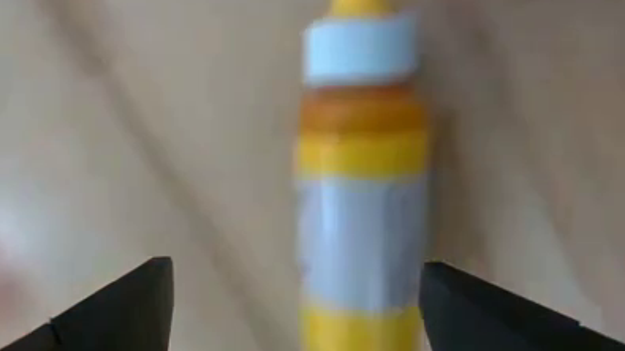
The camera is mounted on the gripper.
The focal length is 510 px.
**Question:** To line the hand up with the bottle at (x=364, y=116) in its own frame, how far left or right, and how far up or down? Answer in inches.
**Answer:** Right 0.7 inches and up 1.2 inches.

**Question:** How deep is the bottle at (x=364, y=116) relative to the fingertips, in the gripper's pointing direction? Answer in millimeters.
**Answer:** Approximately 24 millimeters.

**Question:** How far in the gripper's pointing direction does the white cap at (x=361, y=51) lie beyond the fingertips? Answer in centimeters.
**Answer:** Approximately 2.9 centimeters.

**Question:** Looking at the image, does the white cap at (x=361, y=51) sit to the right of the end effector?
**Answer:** Yes.

